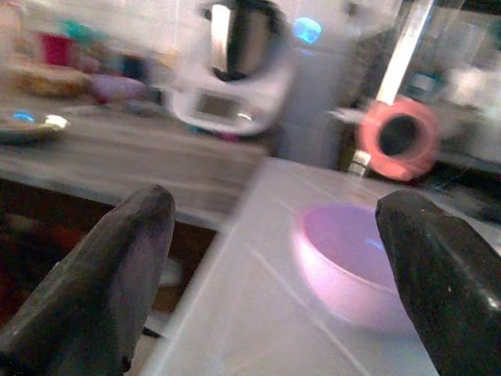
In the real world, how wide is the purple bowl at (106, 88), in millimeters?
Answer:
68 millimeters
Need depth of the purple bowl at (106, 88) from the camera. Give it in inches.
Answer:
33.1 inches
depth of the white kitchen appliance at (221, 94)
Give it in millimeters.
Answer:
738 millimeters
